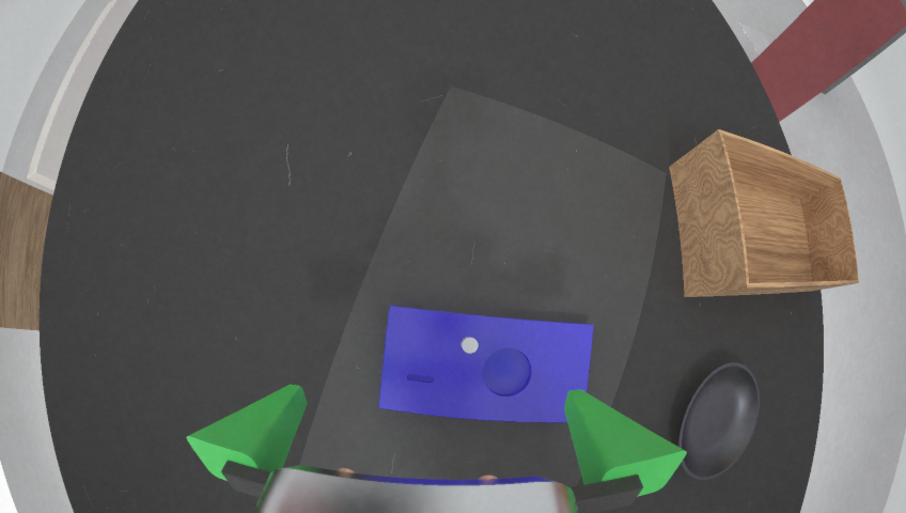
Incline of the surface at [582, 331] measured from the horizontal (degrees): 0 degrees
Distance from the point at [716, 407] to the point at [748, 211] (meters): 0.193 m
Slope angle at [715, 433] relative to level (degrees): 0 degrees
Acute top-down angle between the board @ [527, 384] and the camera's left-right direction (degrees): 6 degrees
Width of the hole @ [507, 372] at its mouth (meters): 0.033 m
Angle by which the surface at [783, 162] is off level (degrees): 90 degrees
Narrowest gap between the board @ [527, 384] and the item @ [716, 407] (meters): 0.088 m
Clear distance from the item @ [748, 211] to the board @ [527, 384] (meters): 0.096 m
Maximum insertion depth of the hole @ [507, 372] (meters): 0.007 m
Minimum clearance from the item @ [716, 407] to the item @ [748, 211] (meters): 0.058 m
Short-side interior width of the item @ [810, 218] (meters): 0.110 m
